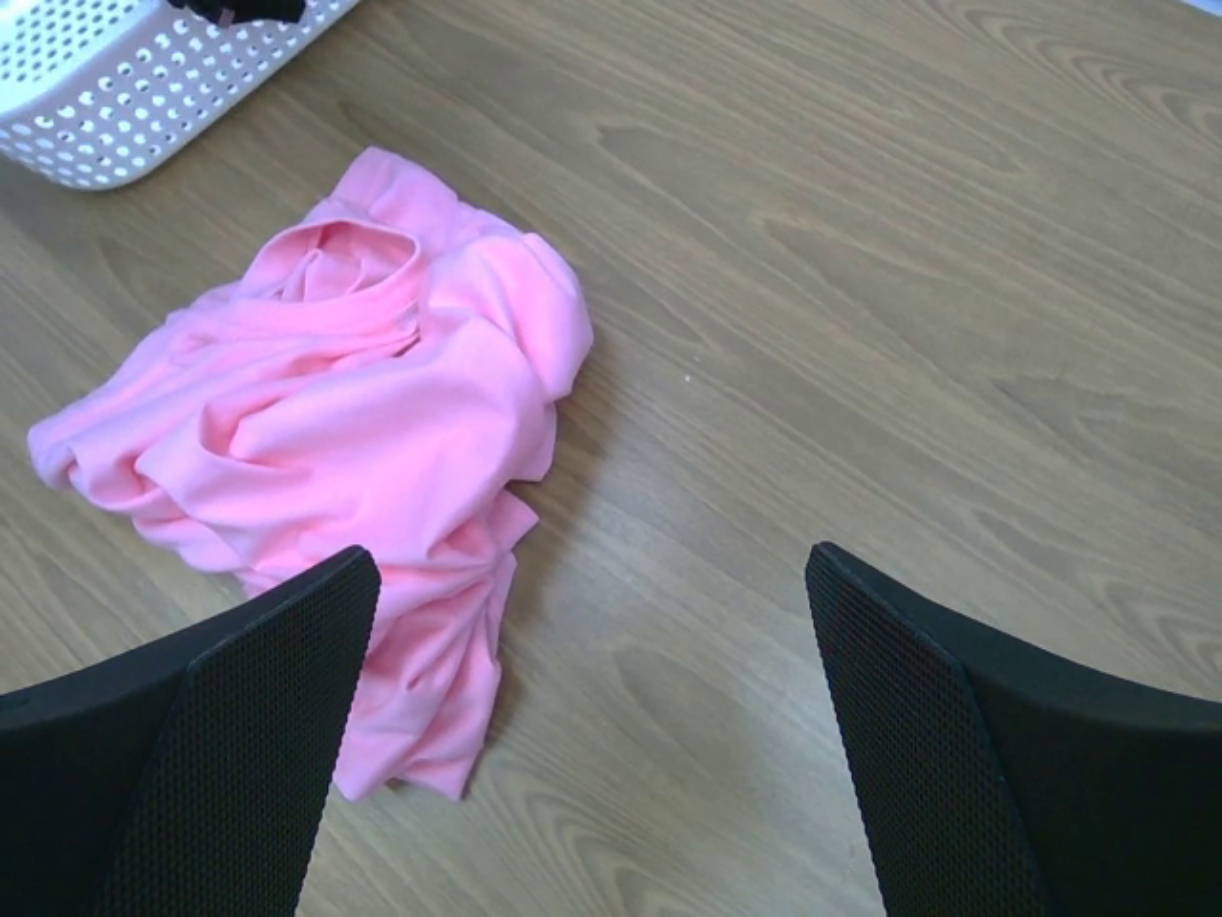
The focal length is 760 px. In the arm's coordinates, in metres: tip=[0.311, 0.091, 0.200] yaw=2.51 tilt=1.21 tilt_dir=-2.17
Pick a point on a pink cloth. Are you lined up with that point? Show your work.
Pink cloth: pixel (358, 392)
Going straight down, the gripper lands at: (642, 651)
Error right in the picture: about -0.100 m
Error up in the picture: about 0.088 m
Picture right, in the arm's axes = (cos(yaw), sin(yaw)) = (cos(2.51), sin(2.51)) = (-0.807, 0.590)
Picture up, in the arm's axes = (-sin(yaw), cos(yaw)) = (-0.590, -0.807)
Move = error right * picture right + error up * picture up = -0.100 * (-0.807, 0.590) + 0.088 * (-0.590, -0.807) = (0.029, -0.130) m
Goal = tip + move = (0.311, 0.091) + (0.029, -0.130) = (0.340, -0.039) m
Distance to move = sqrt(0.029^2 + (-0.130)^2) = 0.133 m
Lined up (within 0.02 m)? 0.133 >= 0.02, so no
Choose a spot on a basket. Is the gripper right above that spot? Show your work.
Basket: pixel (111, 85)
Going straight down, the gripper lands at: (642, 651)
Error right in the picture: about -0.255 m
Error up in the picture: about 0.273 m
Picture right, in the arm's axes = (cos(yaw), sin(yaw)) = (cos(2.51), sin(2.51)) = (-0.807, 0.590)
Picture up, in the arm's axes = (-sin(yaw), cos(yaw)) = (-0.590, -0.807)
Move = error right * picture right + error up * picture up = -0.255 * (-0.807, 0.590) + 0.273 * (-0.590, -0.807) = (0.045, -0.371) m
Goal = tip + move = (0.311, 0.091) + (0.045, -0.371) = (0.356, -0.280) m
Distance to move = sqrt(0.045^2 + (-0.371)^2) = 0.374 m
Lined up (within 0.02 m)? 0.374 >= 0.02, so no
